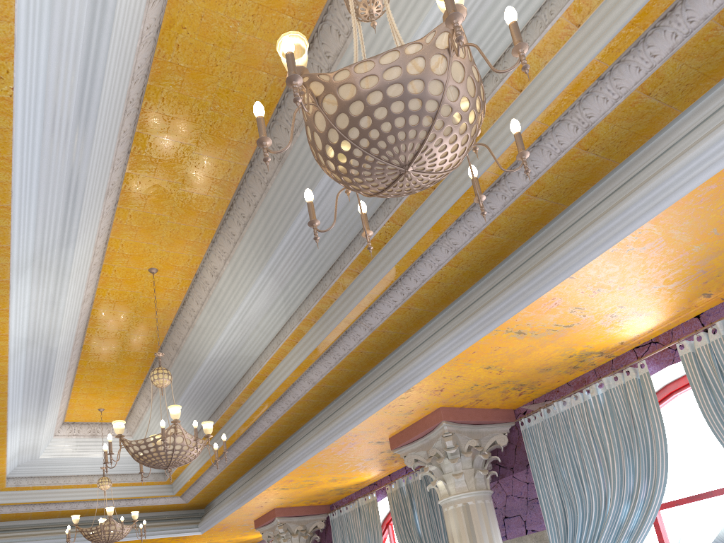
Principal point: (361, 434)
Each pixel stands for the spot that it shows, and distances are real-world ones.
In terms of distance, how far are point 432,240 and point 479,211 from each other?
1.48ft

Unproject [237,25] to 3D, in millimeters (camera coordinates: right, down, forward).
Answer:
(-777, -2559, 3793)

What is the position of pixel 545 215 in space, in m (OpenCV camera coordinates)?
(1.31, -1.56, 4.31)

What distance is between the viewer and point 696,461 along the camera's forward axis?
564 cm

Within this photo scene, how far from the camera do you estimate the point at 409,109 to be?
2.07 meters

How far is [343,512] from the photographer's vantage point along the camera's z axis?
10.1 meters

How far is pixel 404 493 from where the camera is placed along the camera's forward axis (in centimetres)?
867

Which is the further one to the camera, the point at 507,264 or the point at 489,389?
the point at 489,389

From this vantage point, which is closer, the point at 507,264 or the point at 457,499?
the point at 507,264

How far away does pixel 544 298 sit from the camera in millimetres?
4321

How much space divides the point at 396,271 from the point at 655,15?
2.35 metres

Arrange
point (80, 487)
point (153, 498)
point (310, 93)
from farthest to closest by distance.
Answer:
point (153, 498)
point (80, 487)
point (310, 93)

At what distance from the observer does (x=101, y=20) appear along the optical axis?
313 cm

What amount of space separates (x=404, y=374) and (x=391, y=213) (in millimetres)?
1546

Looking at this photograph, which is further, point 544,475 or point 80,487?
point 80,487

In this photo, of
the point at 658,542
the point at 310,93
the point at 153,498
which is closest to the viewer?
the point at 310,93

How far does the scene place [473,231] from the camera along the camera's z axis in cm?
439

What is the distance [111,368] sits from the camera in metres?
8.04

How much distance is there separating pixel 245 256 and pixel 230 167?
84 cm

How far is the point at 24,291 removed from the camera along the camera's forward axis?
513 centimetres

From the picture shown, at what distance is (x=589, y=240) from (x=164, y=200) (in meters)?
3.49

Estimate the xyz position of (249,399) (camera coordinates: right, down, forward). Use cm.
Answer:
(-139, -44, 752)

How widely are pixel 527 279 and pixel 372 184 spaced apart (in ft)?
7.29
